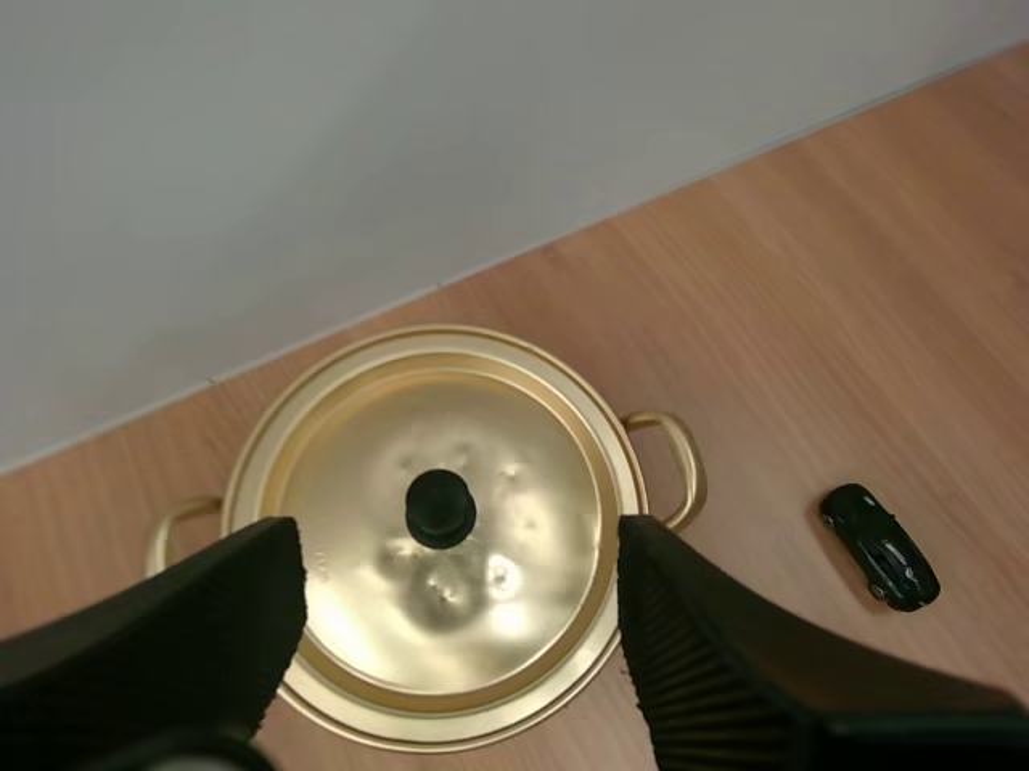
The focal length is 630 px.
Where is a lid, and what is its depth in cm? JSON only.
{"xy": [491, 482], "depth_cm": 25.6}
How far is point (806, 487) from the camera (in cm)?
34.4
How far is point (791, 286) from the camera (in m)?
0.397
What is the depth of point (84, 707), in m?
0.067
